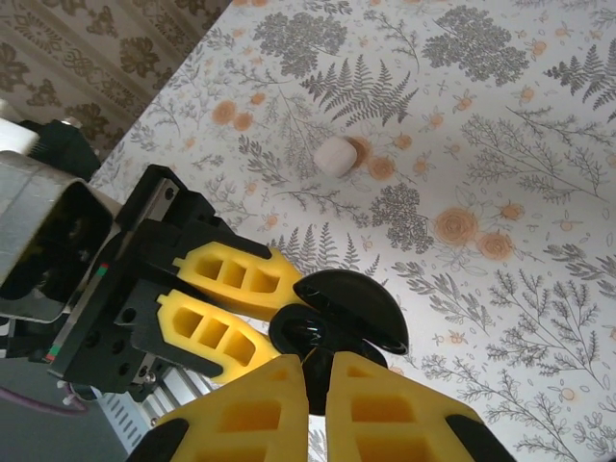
From this vantage point, how far off is the small white block at pixel <336, 155>?
1. 957 mm
2. 645 mm
3. 435 mm

3

Camera distance of the surface at <368, 379>?
1. 123 mm
2. 76 mm
3. 321 mm
4. 199 mm

2

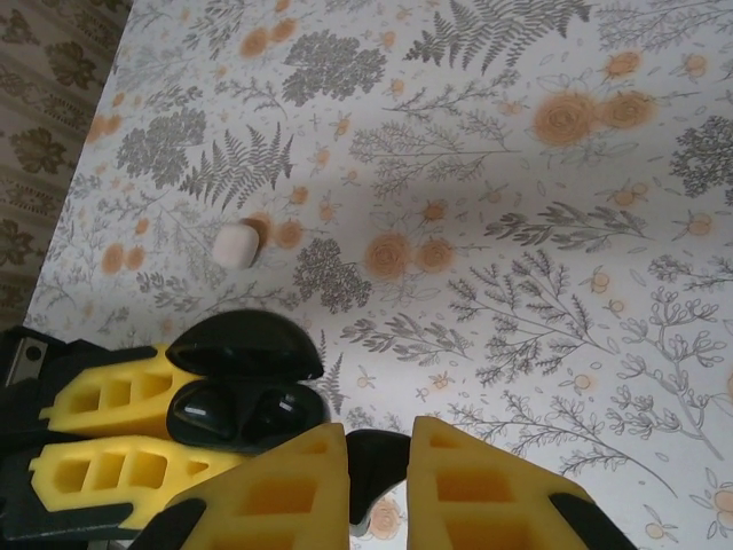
From this vantage point, how far off is the small black earbud at pixel <376, 472>?
1. 92 mm
2. 30 mm
3. 44 mm
4. 63 mm

1

Camera distance of the open case at pixel <243, 414>?
1. 599 mm
2. 129 mm
3. 278 mm
4. 60 mm

2

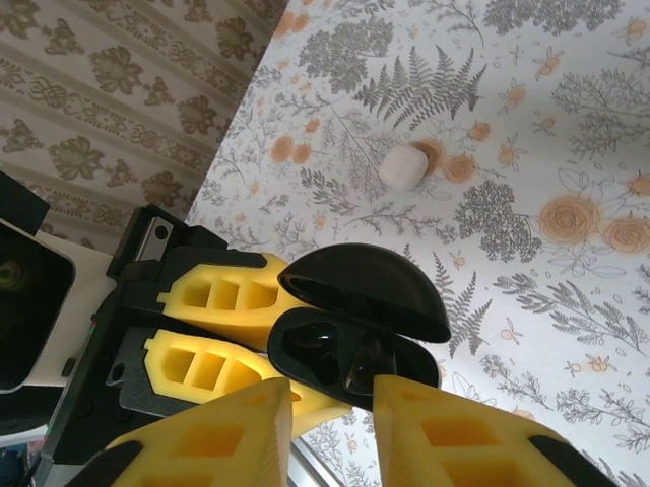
From this vantage point, how far off is the open black charging case at pixel <327, 350>?
1. 59 mm
2. 415 mm
3. 217 mm
4. 113 mm

4

Camera distance of the surface at <109, 310>?
1. 562 mm
2. 1086 mm
3. 150 mm
4. 291 mm

3

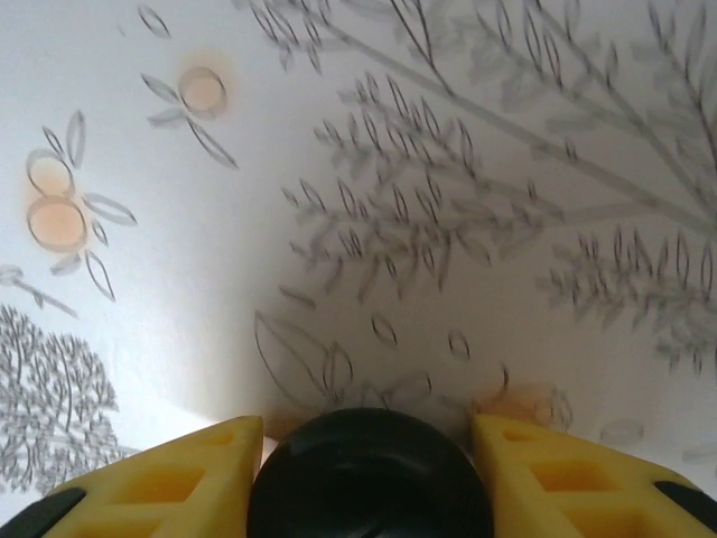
From this vantage point, how far off is the surface at <304, 439>?
1. 83 mm
2. 22 mm
3. 42 mm
4. 11 mm

1

Camera distance of the round black disc at pixel <370, 476>?
1. 154 mm
2. 79 mm

2

